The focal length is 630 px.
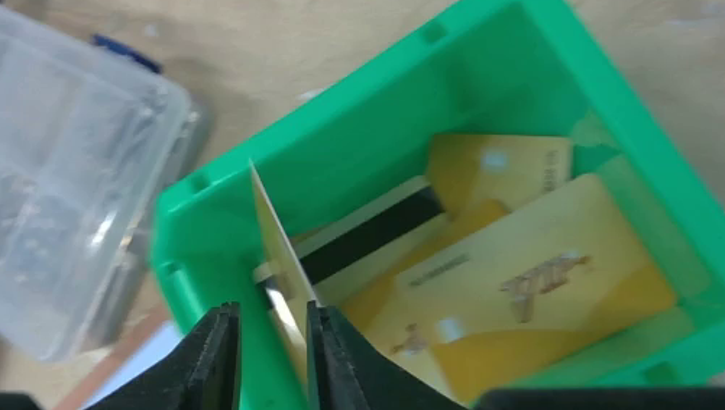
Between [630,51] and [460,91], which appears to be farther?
[630,51]

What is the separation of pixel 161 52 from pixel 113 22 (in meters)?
0.038

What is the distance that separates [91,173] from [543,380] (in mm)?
199

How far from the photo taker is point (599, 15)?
0.258 meters

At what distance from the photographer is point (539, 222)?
0.803 ft

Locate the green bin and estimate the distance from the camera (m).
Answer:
(353,94), 0.195 m

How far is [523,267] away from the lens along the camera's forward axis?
0.244 metres

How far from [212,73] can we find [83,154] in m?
0.074

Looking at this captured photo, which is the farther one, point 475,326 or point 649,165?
point 475,326

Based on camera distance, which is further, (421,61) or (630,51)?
(630,51)

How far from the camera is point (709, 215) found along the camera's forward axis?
16.7 cm

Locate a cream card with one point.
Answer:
(274, 248)

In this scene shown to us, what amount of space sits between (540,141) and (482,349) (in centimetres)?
8.2

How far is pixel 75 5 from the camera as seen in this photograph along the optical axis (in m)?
0.328

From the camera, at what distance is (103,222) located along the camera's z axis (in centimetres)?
26.3

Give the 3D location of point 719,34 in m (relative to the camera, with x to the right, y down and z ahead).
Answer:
(0.131, -0.063, 0.246)

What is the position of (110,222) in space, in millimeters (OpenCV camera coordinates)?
(-109, 8, 262)

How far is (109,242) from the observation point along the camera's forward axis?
261 mm

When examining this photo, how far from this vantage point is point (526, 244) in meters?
0.245
